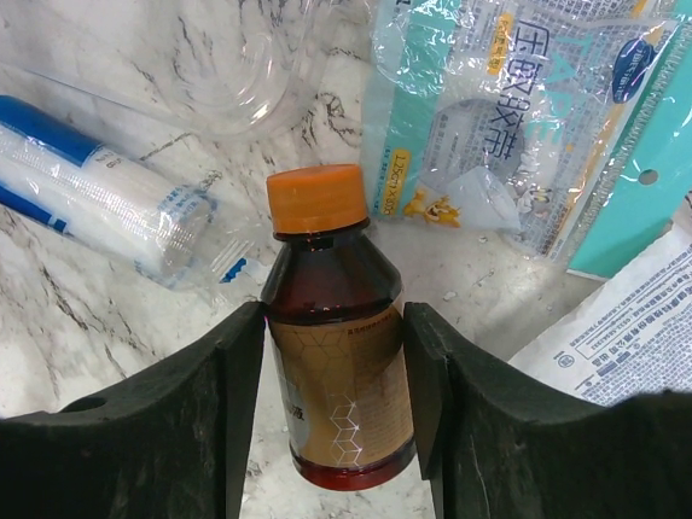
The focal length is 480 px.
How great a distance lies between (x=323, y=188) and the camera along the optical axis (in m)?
0.13

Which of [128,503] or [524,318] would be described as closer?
[128,503]

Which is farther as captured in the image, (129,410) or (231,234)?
(231,234)

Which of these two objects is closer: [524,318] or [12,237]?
[524,318]

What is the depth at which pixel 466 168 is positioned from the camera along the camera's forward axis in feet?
0.45

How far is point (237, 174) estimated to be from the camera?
16.9cm

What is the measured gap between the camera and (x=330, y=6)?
0.482ft

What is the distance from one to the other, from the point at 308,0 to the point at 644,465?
0.15 metres

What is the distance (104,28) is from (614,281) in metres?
0.18

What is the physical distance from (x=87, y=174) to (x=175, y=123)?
0.114ft

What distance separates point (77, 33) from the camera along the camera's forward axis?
0.16 meters

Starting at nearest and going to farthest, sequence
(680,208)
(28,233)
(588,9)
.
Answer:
1. (588,9)
2. (680,208)
3. (28,233)

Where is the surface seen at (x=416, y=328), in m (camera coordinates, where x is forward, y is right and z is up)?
(0.121, 0.018, -0.018)

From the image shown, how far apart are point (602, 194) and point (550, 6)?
54 millimetres

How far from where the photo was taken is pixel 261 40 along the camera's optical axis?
0.503 feet

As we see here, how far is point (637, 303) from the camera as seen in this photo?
143 millimetres

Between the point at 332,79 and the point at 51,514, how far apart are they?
0.14 meters

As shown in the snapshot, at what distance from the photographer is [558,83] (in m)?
0.12

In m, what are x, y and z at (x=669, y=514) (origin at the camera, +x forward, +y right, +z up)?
(0.033, 0.023, -0.018)

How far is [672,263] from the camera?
13.8 centimetres

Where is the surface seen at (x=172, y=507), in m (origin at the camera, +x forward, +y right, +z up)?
(0.072, -0.026, -0.037)

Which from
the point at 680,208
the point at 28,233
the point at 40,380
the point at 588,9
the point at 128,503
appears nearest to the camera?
the point at 128,503
